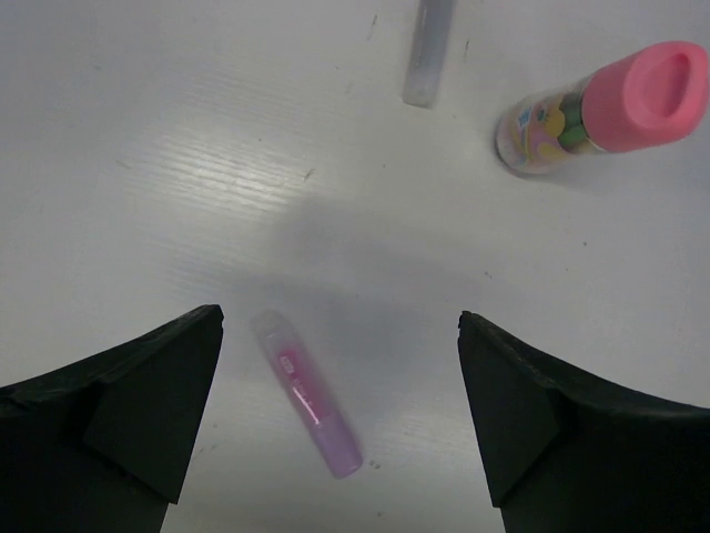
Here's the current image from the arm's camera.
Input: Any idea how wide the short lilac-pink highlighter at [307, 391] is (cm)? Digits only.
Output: 2.6
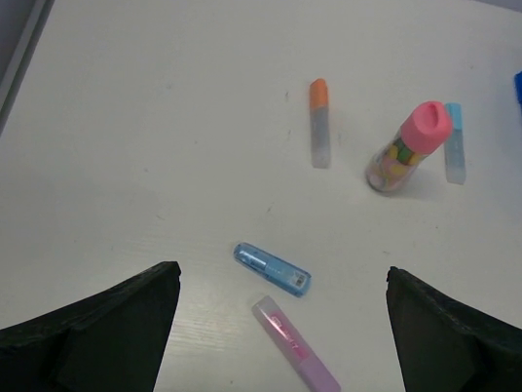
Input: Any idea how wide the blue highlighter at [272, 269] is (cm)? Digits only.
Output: 2.6
